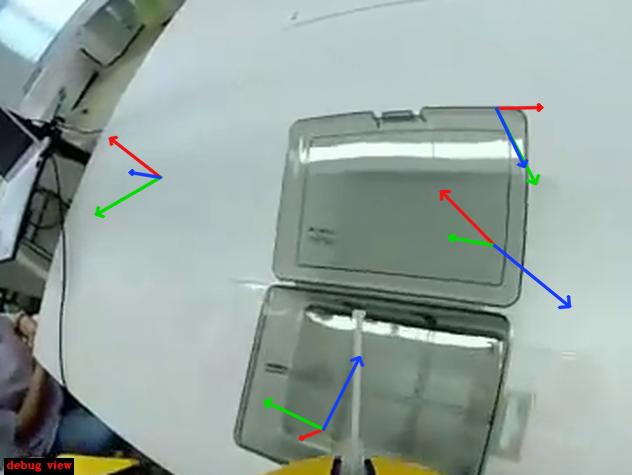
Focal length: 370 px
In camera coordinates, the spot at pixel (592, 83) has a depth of 23.9 cm.
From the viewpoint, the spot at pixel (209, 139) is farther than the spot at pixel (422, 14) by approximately 8.8 cm.
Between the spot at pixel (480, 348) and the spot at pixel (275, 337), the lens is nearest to the spot at pixel (480, 348).
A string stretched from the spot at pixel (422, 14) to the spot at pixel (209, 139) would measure 30.4 cm.
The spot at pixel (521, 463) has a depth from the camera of 17.1 cm.
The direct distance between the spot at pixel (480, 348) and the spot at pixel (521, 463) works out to 8.2 cm.
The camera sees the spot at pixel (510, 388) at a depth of 19.5 cm.
